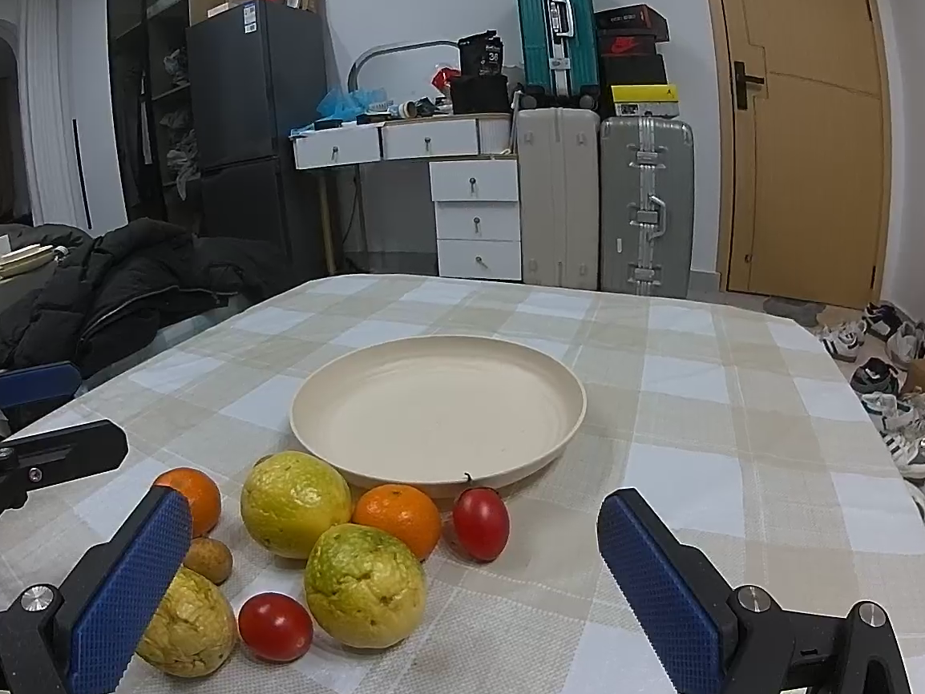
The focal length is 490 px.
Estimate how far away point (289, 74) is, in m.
2.225
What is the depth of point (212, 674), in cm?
18.2
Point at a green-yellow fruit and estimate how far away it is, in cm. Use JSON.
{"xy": [293, 496], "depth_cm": 22.9}
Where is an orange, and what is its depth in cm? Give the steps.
Position in the image: (401, 510)
Opposite edges: (365, 494), (440, 536)
Apparent size = √((440 − 365)² + (536 − 494)²) = 86 px
Physical size ≈ 4.4 cm
Depth = focal length × physical size ÷ apparent size = 490 × 4.4 ÷ 86 = 25.1 cm
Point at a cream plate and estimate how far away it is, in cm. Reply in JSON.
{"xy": [441, 413], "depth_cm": 37.9}
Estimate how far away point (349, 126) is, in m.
2.214
